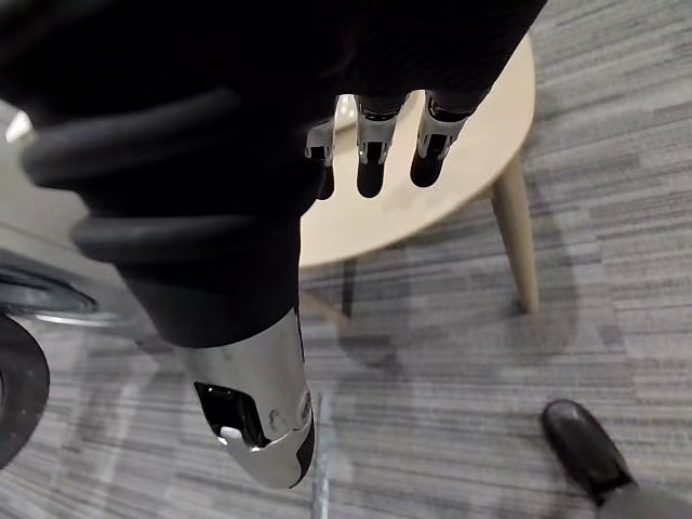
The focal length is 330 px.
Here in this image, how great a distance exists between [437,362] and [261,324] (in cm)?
61.1

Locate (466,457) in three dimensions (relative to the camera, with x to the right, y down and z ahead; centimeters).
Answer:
(21.9, 31.3, 55.0)

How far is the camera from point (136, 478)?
89.2 cm

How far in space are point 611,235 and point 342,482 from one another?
2.177ft

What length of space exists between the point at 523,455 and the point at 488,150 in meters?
0.50

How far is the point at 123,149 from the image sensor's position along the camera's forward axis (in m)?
0.04

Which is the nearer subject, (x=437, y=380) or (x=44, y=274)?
(x=44, y=274)

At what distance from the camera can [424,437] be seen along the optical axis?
0.59 m

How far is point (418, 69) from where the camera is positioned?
0.07 m

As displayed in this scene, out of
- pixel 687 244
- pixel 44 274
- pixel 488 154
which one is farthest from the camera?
pixel 687 244

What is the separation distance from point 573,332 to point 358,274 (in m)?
0.42

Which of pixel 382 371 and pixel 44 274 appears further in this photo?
pixel 382 371

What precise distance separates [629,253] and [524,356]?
0.794ft

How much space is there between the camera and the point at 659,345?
48.4cm

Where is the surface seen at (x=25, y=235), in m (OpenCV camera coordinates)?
(-0.402, -0.048, 0.423)

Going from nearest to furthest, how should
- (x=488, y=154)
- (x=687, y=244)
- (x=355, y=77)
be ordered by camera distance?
(x=355, y=77) < (x=488, y=154) < (x=687, y=244)

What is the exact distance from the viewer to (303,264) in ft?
1.03

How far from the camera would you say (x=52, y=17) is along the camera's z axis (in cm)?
3.7

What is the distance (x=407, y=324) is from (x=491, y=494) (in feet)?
1.01

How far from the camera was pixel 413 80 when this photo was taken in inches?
3.02

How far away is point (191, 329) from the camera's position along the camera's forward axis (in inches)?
2.40

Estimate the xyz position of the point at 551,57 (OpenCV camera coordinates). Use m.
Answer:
(0.481, -0.477, 0.726)
